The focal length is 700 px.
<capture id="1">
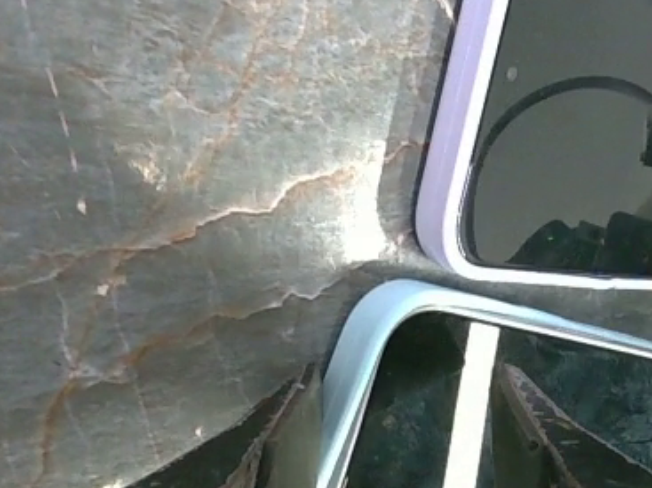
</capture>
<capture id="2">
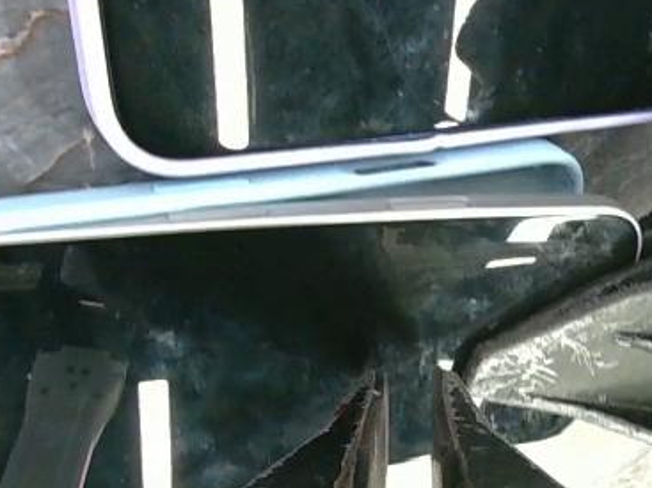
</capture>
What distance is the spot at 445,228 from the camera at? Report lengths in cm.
14.3 cm.
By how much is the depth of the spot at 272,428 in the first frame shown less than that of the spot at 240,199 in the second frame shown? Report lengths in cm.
2.9 cm.
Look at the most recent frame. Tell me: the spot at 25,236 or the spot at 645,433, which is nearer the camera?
The spot at 25,236.
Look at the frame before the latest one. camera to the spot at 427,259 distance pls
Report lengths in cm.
16.2 cm.
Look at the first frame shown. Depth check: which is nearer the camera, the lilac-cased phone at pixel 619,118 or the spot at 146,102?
The spot at 146,102.
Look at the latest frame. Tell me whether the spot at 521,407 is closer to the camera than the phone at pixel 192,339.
No.
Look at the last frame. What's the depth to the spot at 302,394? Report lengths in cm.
15.5 cm.
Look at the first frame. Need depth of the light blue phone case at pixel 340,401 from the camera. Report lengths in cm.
14.7 cm.
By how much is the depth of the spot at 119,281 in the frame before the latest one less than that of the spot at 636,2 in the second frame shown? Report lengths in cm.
3.2 cm.
